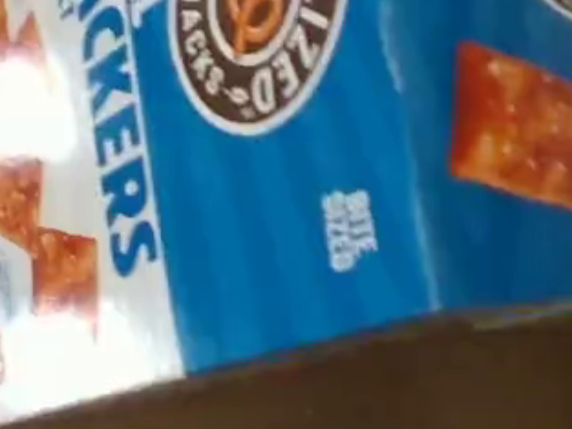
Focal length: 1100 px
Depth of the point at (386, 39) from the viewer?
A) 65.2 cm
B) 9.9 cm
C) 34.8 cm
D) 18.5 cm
D
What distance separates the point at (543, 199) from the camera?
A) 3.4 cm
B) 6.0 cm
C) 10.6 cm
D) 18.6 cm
D
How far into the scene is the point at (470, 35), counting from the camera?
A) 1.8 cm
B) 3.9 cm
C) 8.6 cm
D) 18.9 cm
D
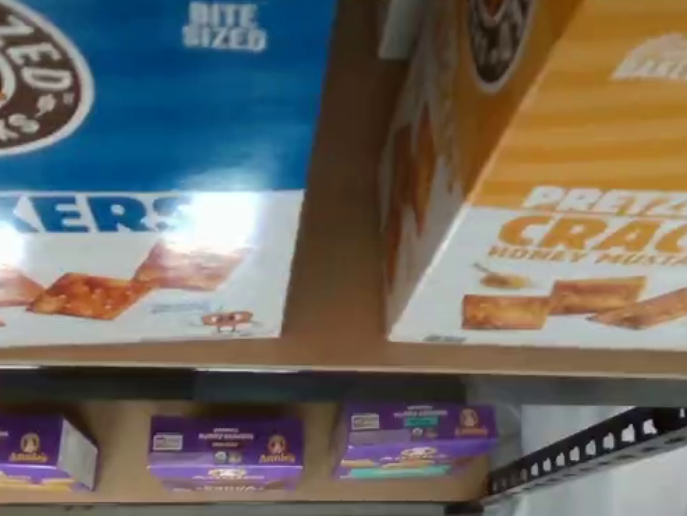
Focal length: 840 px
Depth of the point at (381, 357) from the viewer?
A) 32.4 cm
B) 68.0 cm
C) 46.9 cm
A
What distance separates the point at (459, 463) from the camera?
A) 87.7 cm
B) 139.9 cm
A
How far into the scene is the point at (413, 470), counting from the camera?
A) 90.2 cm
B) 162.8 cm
A
